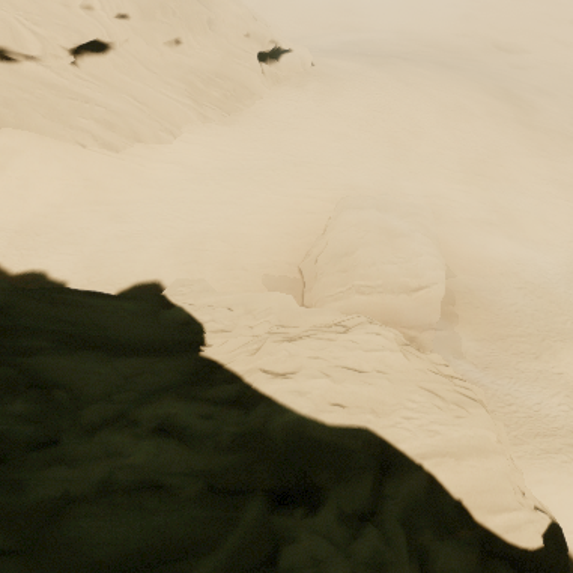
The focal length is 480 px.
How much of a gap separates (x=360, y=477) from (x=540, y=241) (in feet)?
102

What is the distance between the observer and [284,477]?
39.5 feet

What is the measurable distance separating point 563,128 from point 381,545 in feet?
177

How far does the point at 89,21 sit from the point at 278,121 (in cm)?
1401

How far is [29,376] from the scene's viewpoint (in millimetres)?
14564

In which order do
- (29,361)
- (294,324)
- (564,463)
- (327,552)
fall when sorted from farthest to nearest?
(564,463) > (294,324) > (29,361) > (327,552)

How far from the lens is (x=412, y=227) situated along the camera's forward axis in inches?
1119

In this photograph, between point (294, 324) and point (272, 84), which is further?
point (272, 84)

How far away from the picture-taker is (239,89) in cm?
4105

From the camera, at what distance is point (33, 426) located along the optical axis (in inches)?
506

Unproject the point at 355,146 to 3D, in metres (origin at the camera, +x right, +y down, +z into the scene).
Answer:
(5.77, -11.22, 38.65)

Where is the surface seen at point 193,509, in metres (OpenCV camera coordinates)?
(-2.07, 5.16, 11.43)

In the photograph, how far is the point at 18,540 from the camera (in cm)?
1059

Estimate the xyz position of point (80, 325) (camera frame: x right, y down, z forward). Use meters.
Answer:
(-6.97, 1.39, 18.01)

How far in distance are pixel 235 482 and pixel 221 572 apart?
2.39m

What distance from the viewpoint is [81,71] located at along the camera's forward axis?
3606 cm

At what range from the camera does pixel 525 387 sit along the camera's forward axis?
26.1m

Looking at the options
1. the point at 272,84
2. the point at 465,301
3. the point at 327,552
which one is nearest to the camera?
the point at 327,552

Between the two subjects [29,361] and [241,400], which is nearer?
[241,400]

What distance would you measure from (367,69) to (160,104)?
2302cm

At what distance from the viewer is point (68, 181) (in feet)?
112

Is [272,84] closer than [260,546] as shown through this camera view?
No

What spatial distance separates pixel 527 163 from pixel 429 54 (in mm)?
41431
